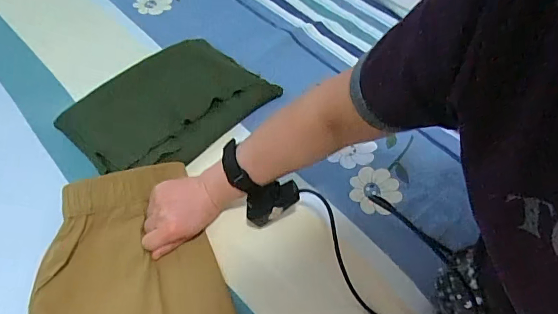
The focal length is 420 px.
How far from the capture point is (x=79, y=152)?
625 millimetres

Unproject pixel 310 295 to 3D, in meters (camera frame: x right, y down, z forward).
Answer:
(0.038, 0.166, 0.500)

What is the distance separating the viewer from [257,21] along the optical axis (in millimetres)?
839

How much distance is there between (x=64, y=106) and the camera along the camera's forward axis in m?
0.651

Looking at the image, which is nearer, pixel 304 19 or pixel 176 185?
pixel 176 185

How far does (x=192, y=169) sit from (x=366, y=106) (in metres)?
0.337

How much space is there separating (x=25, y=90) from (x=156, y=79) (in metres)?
0.207

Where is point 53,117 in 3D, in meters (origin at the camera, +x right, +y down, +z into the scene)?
(-0.347, -0.060, 0.640)

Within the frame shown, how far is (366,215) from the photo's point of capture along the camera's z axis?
0.570 metres

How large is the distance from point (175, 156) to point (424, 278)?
38.1 cm

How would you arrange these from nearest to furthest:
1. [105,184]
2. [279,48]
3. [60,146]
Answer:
[105,184] → [60,146] → [279,48]

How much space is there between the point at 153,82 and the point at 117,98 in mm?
63

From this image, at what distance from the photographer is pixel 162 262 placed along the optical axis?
0.521m

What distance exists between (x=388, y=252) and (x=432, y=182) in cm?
12.3

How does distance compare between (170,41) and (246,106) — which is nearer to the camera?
(246,106)

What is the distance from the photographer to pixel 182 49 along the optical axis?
0.719 metres

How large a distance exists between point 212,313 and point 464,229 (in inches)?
13.38

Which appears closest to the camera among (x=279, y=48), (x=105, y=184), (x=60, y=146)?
(x=105, y=184)

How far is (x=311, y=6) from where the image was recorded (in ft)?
2.850

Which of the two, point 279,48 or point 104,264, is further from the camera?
point 279,48

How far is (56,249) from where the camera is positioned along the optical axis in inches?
18.96

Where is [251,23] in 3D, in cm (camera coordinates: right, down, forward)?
(-5.5, -26.6, 83.3)

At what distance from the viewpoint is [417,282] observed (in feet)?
1.750
